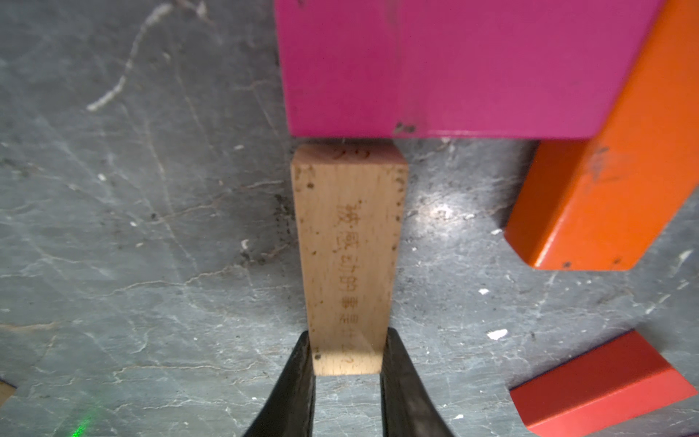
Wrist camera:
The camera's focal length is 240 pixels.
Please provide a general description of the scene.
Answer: A gripper with dark fingers is positioned around a tan wooden block bearing faint characters. Pink, orange and red blocks are also visible on a dark grey surface with pale, vein-like markings. A small area of green light appears near the lower left corner.
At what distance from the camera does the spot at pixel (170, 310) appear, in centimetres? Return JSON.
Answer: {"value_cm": 9.4}
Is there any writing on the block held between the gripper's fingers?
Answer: Yes, there are faint characters marked on its face.
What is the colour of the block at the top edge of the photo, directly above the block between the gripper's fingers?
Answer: Deep pink, or magenta.
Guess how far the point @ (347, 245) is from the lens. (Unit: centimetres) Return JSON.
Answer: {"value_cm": 6.0}
